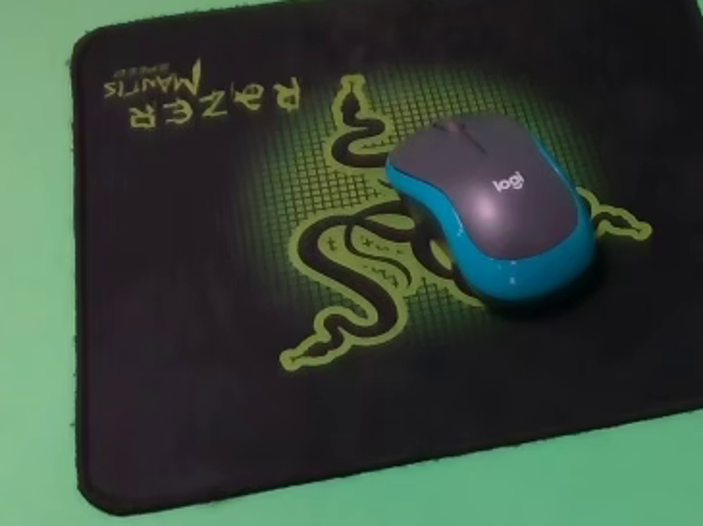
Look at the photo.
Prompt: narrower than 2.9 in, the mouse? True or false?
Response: true

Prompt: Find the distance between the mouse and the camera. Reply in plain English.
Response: Close to 16.4 in.

